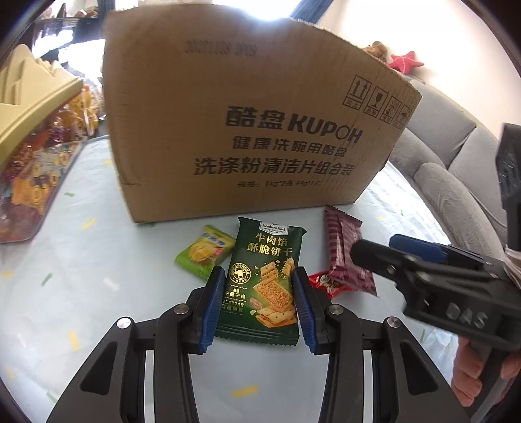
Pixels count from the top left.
(1) A helper must lay a rope straight from the camera to one object. Which requires the longest rope, the maroon striped packet at pixel (342,228) or the green cracker packet at pixel (257,312)?
Solution: the maroon striped packet
(2) If a gradient fades the image to black at its top edge, which of the maroon striped packet at pixel (342,228) or the green cracker packet at pixel (257,312) would be dimmed more?
Solution: the maroon striped packet
(3) Which of the green cracker packet at pixel (257,312) or the maroon striped packet at pixel (342,228) could be slid right, as the camera sees it, without getting any closer to the other?
Solution: the maroon striped packet
(4) Is the small green packet at pixel (214,244)'s pixel column index in the image higher than the maroon striped packet at pixel (342,228)'s?
Solution: no
